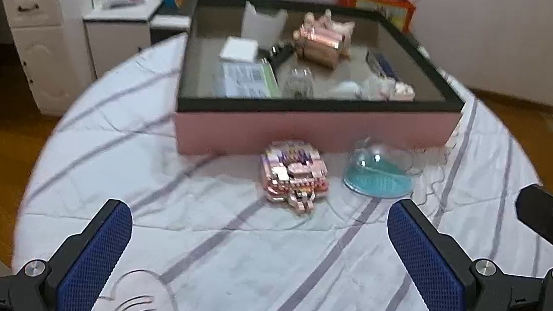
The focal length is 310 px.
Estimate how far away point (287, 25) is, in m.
0.43
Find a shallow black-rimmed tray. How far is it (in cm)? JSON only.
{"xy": [315, 133], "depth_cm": 26.0}
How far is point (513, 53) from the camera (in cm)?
149.9
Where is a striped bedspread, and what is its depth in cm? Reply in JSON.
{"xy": [264, 285], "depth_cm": 17.8}
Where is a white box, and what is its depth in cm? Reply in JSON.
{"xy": [238, 48], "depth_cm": 35.5}
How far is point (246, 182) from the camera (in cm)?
24.3
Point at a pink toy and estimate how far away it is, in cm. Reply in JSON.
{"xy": [294, 175], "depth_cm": 23.0}
